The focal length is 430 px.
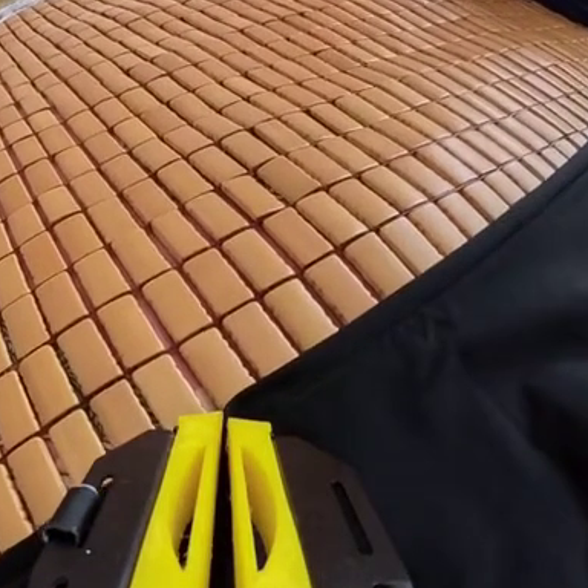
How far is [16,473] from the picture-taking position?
0.17 metres

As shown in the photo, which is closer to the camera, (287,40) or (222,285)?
(222,285)

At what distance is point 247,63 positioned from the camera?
1.302 ft

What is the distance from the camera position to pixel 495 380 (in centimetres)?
20.8

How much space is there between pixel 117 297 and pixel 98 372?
4.8cm

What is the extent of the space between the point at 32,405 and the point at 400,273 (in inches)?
8.44

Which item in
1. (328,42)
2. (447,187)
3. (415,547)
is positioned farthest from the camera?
(328,42)

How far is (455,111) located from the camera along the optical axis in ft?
1.17

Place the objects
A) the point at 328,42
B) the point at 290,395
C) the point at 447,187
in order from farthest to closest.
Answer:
the point at 328,42 → the point at 447,187 → the point at 290,395

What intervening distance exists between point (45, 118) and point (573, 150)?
46.5cm

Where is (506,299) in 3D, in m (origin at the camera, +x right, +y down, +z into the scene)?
(0.122, -0.002, 0.238)

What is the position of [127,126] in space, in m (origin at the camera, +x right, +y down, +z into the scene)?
(-0.130, -0.145, 0.337)

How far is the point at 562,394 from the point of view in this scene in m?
0.20

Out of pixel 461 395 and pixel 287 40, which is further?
pixel 287 40

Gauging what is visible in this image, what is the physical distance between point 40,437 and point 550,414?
10.37 inches

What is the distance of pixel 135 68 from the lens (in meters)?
0.40

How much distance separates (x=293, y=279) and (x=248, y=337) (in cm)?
4.3

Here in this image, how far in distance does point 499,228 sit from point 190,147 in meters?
0.22

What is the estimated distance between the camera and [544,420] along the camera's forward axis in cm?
19.7

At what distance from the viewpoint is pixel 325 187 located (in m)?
0.29

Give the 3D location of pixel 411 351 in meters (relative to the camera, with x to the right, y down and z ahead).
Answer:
(0.060, 0.027, 0.217)

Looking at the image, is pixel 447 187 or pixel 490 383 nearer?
pixel 490 383

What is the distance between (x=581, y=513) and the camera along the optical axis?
171 mm
